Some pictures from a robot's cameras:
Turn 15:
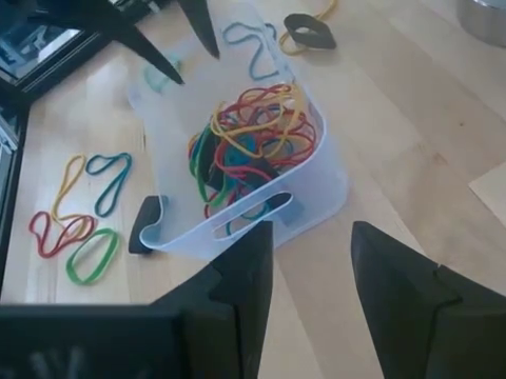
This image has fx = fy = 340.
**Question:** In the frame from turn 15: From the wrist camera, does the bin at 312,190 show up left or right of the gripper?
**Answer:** right

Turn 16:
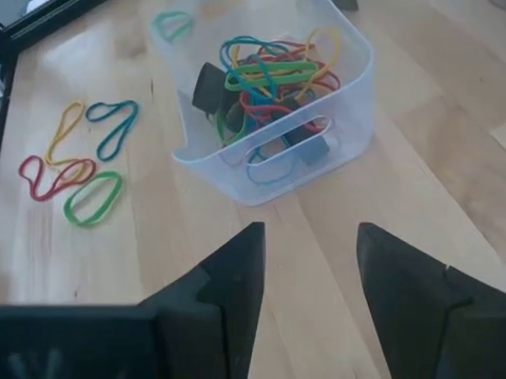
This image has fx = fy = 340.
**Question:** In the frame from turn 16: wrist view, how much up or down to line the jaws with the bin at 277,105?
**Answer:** 2.2 centimetres up

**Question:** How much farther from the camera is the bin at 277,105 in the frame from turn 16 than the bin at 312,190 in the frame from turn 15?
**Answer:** 5.4 centimetres

